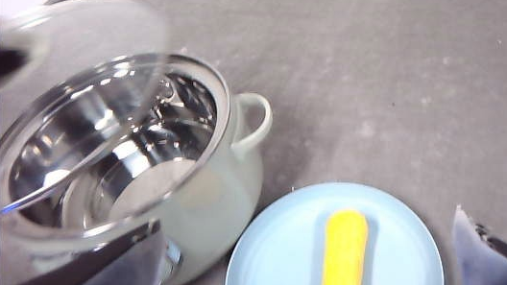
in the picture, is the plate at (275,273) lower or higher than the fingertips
lower
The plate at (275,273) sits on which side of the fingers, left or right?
left
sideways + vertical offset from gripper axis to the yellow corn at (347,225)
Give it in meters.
right: 0.035 meters; down: 0.146 meters
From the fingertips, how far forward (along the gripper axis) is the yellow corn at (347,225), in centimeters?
24.0 centimeters
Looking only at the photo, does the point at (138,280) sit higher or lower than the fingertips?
lower
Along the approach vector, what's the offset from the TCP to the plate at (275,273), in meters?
0.237 meters
